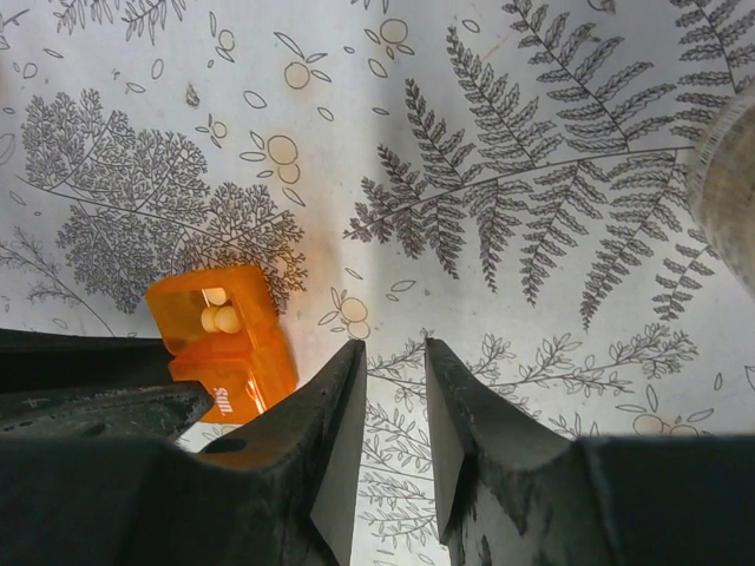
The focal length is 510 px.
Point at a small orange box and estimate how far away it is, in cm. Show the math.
Pixel: (210, 303)
Opposite edges: (172, 362), (279, 326)
Apparent span = √((279 − 172)² + (362 − 326)²) = 113 px
True span ≈ 4.3 cm
Distance from the camera = focal length × true span ÷ apparent span = 510 × 4.3 ÷ 113 = 19.4 cm
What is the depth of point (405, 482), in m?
0.207
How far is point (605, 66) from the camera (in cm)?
13.1
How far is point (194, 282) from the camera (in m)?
0.181
